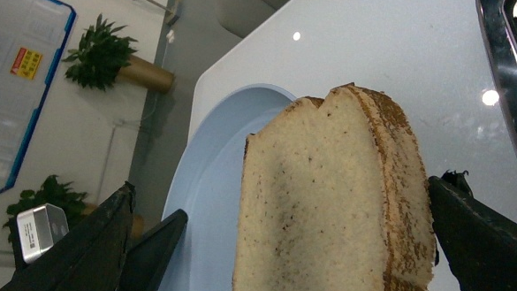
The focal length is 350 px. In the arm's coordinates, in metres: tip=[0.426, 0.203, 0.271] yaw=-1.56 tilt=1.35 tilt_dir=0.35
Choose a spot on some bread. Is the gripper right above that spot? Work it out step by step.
Bread: at (330, 211)
Spot straight below the gripper: (328, 208)
Error right in the image ≈ 0.001 m
Error up in the image ≈ -0.001 m
Image right, in the arm's axes = (cos(yaw), sin(yaw)) = (cos(-1.56), sin(-1.56)) = (0.011, -1.000)
Image up, in the arm's axes = (-sin(yaw), cos(yaw)) = (1.000, 0.011)
Move = error right × image right + error up × image up = 0.001 × (0.011, -1.000) + (-0.001) × (1.000, 0.011) = (-0.001, -0.001) m
Target = tip + move = (0.426, 0.203) + (-0.001, -0.001) = (0.425, 0.202) m
Distance to move = √((-0.001)² + (-0.001)²) = 0.001 m
Lined up (within 0.02 m)? 0.001 < 0.02, so yes
